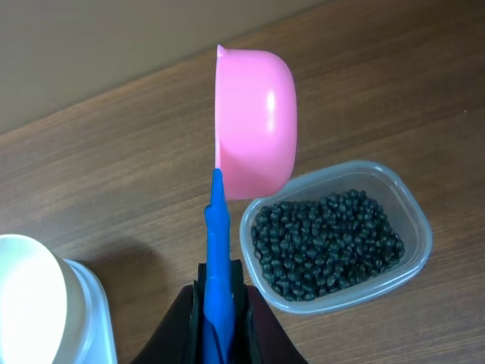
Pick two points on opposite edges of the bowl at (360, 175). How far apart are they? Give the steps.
Real span ≈ 12.2 cm
Edges: (313, 172), (357, 304)
Span in the image = √((357 − 313)² + (304 − 172)²) = 139 px
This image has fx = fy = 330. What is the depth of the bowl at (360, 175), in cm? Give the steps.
Depth = focal length × real span ÷ span in the image = 330 × 12.2 ÷ 139 = 29.0 cm
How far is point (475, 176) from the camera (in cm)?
35.8
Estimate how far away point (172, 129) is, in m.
0.47
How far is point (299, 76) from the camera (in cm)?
46.0
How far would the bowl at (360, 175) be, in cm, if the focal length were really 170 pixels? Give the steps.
Depth = focal length × real span ÷ span in the image = 170 × 12.2 ÷ 139 = 14.9 cm
